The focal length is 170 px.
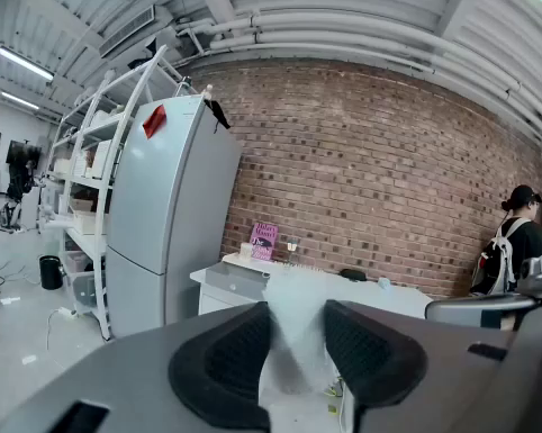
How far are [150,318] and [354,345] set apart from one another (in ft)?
3.407

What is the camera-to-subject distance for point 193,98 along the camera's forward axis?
0.695m

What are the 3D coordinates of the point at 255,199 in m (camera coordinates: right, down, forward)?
(-0.111, -0.123, 1.233)

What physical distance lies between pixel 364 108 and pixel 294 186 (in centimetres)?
84.7

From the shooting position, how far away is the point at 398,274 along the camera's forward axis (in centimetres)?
92.8

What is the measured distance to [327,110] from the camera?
1.143 meters

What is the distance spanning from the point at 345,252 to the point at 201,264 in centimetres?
92.8

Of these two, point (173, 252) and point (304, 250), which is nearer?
point (173, 252)

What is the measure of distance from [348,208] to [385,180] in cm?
34.1

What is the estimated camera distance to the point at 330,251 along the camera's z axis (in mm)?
1070

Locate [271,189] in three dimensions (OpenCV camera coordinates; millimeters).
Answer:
(2, -194, 1208)

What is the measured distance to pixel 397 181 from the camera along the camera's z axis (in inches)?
38.45

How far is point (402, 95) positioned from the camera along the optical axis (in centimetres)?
98.7

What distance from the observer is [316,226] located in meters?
1.107

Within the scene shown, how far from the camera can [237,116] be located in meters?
1.340

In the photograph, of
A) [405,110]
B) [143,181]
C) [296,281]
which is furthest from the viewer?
[405,110]

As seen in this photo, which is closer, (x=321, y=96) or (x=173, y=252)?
(x=173, y=252)

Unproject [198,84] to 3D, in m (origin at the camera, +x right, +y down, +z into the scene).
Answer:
(-0.810, -1.391, 1.520)

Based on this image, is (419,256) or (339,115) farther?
(339,115)

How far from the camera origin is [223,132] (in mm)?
936

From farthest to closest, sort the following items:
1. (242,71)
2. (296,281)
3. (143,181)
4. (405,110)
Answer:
(242,71) > (405,110) > (143,181) > (296,281)

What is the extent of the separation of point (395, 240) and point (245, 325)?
1.232 m

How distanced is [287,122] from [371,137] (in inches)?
25.54
